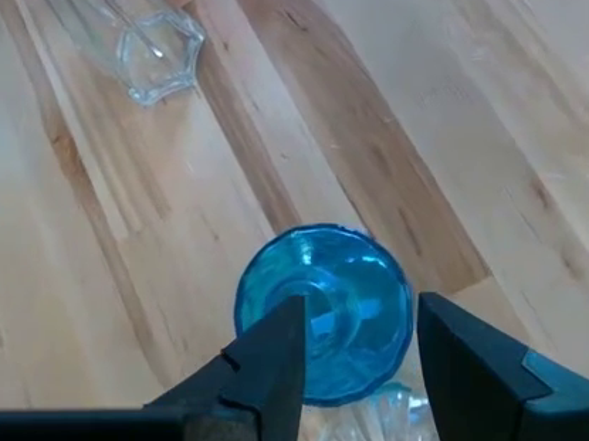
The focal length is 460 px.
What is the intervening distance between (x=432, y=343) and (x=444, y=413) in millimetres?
13

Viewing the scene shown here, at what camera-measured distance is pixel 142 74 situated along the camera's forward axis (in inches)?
11.58

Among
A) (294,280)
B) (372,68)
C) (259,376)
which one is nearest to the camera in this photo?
(259,376)

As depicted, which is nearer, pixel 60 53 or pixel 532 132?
pixel 532 132

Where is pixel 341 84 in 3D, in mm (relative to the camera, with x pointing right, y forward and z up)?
(27, 259, 76)

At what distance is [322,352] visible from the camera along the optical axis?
0.483ft

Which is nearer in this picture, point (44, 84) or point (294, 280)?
point (294, 280)

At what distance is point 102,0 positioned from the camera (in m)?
0.310

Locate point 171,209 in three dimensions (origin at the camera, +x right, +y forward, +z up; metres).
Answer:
(-0.071, 0.274, 0.006)

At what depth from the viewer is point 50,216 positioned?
0.294 metres

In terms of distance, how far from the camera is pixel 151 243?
0.273 metres

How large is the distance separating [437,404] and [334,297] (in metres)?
0.065

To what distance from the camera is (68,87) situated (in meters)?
0.307

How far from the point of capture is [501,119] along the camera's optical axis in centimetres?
23.3

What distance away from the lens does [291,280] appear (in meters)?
0.155

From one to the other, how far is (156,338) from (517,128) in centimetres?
22.5

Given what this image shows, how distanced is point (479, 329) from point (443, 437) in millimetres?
22

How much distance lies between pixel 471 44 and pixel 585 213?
0.345 feet

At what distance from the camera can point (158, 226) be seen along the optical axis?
0.274m

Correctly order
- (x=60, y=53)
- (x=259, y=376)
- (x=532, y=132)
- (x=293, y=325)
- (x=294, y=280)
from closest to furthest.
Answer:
(x=259, y=376) → (x=293, y=325) → (x=294, y=280) → (x=532, y=132) → (x=60, y=53)

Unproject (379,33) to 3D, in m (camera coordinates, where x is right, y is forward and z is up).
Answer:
(0.048, 0.258, 0.104)

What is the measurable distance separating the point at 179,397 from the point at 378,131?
21.1 cm

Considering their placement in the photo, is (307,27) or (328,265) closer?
(328,265)
